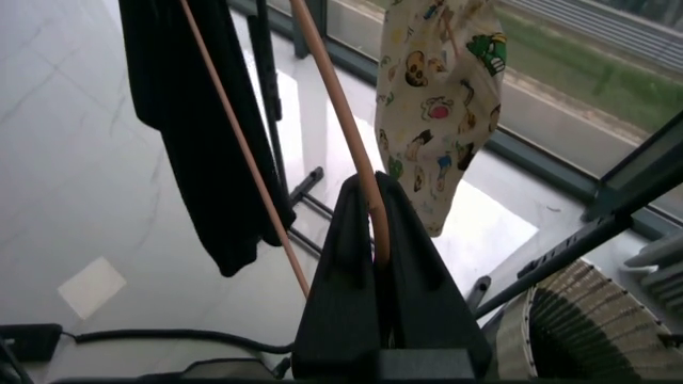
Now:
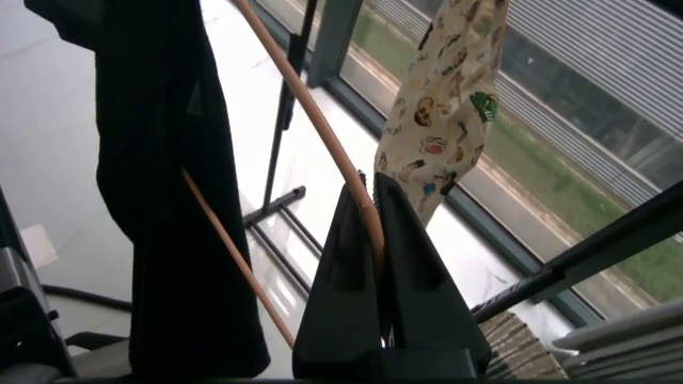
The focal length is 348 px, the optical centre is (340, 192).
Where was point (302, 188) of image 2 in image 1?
[319, 169]
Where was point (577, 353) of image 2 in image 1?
[656, 269]
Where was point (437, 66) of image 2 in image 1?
[416, 9]
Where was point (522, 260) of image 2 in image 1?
[573, 183]
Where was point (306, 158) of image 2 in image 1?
[315, 135]
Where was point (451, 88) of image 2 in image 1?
[441, 30]
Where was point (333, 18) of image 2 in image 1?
out of view
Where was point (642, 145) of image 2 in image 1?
out of view
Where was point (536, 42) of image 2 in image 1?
out of view
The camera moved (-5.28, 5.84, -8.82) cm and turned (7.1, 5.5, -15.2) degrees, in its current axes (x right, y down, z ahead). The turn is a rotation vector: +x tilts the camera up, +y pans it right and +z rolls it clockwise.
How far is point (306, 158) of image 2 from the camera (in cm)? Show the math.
Same point in image 1: (315, 135)
Lens distortion: small
With the camera's turn undone = (315, 135) rotated by (-7.1, -5.5, 15.2) degrees = (292, 169)
Shift in x = 292 - 306 = -14 px
Pixels from centre = 292 - 340 = -48 px
Depth = (focal length × move right - pixels from centre × move ahead) / shift = (348 × (-5.28) - (-48) × (-8.82)) / (-14) = (-1837.44 - 423.36) / (-14) = -2260.8 / (-14) = 161.5 cm
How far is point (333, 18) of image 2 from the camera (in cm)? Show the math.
Same point in image 1: out of view, so can't triangulate
Depth ≈ 162.0 cm
